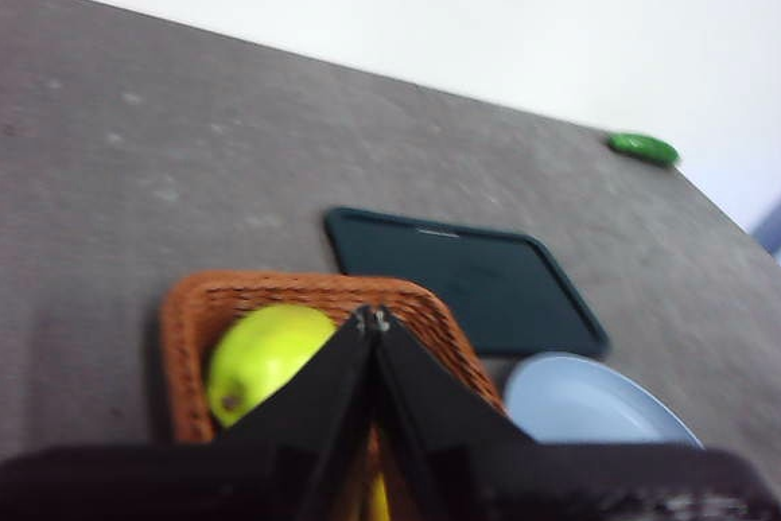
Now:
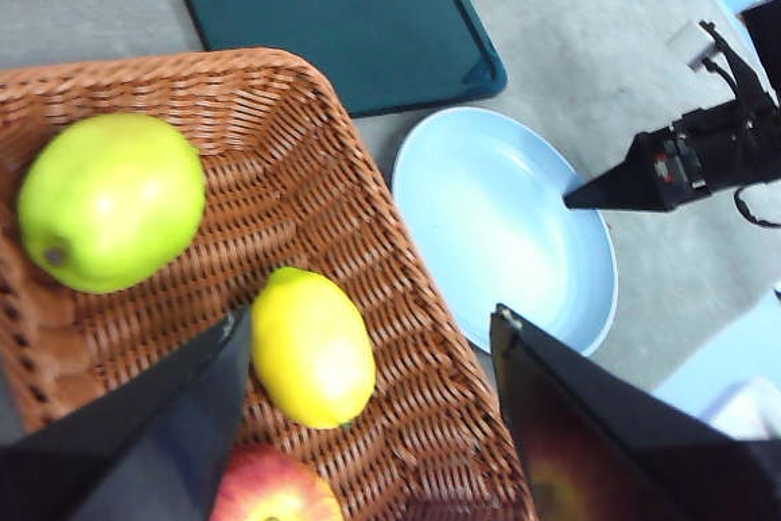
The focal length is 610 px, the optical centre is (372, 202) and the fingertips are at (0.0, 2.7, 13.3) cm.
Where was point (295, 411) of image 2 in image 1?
out of view
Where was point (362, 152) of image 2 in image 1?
[478, 366]
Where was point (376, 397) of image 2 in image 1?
out of view
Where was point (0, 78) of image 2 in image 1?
[215, 275]
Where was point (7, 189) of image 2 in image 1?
[201, 352]
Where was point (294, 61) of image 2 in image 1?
[421, 291]
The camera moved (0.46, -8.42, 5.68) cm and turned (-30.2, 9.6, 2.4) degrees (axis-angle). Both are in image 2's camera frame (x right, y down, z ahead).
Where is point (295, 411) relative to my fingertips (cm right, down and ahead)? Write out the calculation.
Match in image 1: out of view, so can't triangulate
Depth by eye ≈ 28.5 cm
Right of the camera = (x - centre x) × depth / focal length = (295 - 372) × 28.5 / 610 = -3.6 cm
Down from the camera = (y - centre y) × depth / focal length = (411 - 202) × 28.5 / 610 = 9.8 cm
Offset = (right, down, depth) - fingertips = (-3.6, 9.8, 28.5) - (0.0, 2.7, 13.3) = (-3.6, 7.1, 15.2) cm
Between the fingers? no
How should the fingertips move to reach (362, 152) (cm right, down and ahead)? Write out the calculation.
Match in image 1: (478, 366)
Lens distortion: small
Without the rotation = (478, 366) rotated by (30.2, -9.6, -2.4) degrees = (372, 34)
Disparity in y = 34 - 152 = -118 px
Pixels from centre = 34 - 202 = -168 px
Depth = (focal length × move down - pixels from centre × move ahead) / disparity = (610 × (-8.42) - (-168) × 5.68) / (-118) = (-5136.2 - (-954.24)) / (-118) = -4181.96 / (-118) = 35.4 cm
Right of the camera = (x - centre x) × depth / focal length = (362 - 372) × 35.4 / 610 = -0.6 cm
Down from the camera = (y - centre y) × depth / focal length = (152 - 202) × 35.4 / 610 = -2.9 cm
Offset = (right, down, depth) - fingertips = (-0.6, -2.9, 35.4) - (0.0, 2.7, 13.3) = (-0.6, -5.6, 22.1) cm
Between the fingers? no
